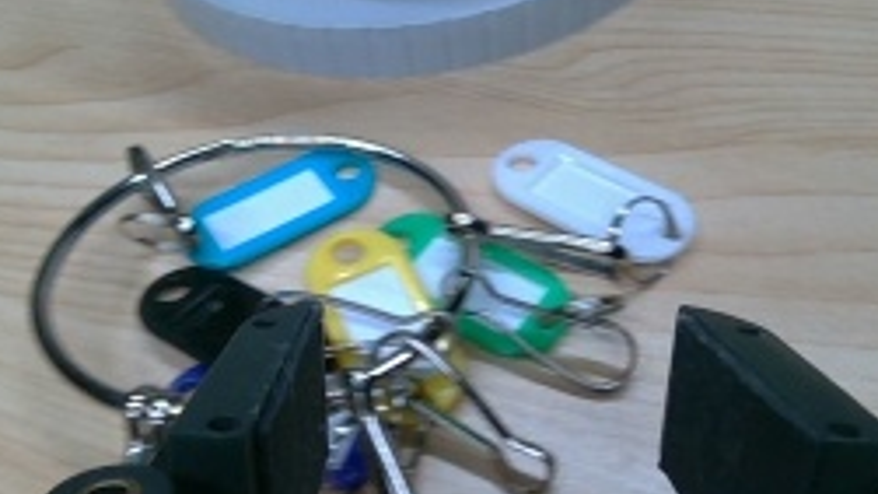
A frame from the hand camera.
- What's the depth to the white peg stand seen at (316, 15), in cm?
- Depth: 19.5 cm.
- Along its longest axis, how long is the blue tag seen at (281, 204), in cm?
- Around 4.4 cm, longest side.
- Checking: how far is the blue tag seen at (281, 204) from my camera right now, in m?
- The blue tag seen at (281, 204) sits about 0.175 m away.
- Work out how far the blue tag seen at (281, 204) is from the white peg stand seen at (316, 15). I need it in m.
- approx 0.056 m
